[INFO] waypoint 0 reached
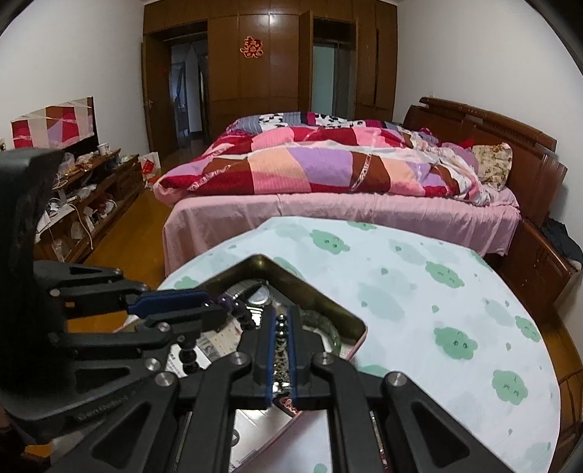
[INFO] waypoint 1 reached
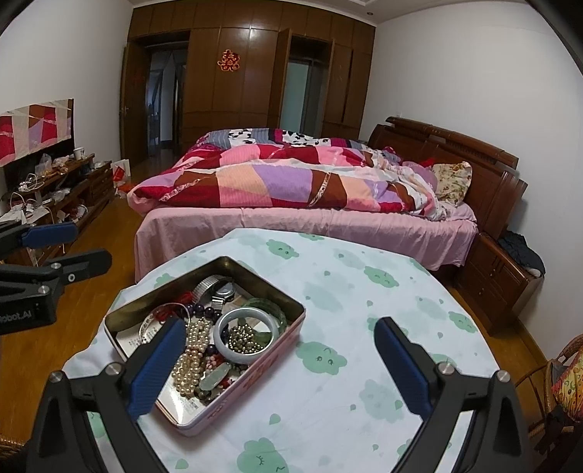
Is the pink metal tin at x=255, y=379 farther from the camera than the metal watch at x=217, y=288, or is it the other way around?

metal watch

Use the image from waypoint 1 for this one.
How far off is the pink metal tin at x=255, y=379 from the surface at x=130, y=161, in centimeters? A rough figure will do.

378

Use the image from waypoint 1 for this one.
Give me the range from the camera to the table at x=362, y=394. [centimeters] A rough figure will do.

22

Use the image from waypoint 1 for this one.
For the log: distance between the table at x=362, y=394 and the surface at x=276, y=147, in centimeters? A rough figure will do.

124

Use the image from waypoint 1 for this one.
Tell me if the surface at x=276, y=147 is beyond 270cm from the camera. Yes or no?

No

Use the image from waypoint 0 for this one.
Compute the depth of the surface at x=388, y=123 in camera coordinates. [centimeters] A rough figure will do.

211

